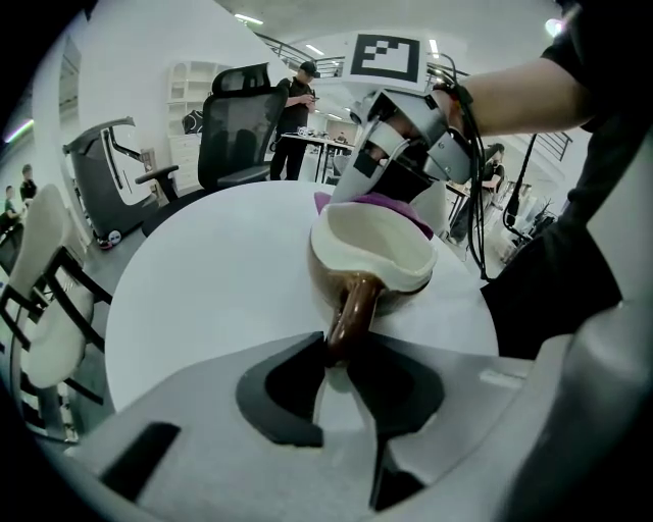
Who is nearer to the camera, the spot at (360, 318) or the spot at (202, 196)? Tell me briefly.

Going with the spot at (360, 318).

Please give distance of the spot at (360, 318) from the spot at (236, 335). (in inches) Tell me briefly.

~3.7 inches

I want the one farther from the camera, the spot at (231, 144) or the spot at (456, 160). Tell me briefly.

The spot at (231, 144), I'd say.

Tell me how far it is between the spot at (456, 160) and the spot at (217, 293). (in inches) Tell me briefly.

Roughly 9.8 inches.

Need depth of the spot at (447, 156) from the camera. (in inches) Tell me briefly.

Close to 4.1 inches.

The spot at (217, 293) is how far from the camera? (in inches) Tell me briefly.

Depth: 4.7 inches.

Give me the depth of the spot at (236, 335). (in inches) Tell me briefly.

Depth: 3.9 inches.

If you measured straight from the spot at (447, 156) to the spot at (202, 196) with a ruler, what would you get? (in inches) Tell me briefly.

Just about 40.4 inches.

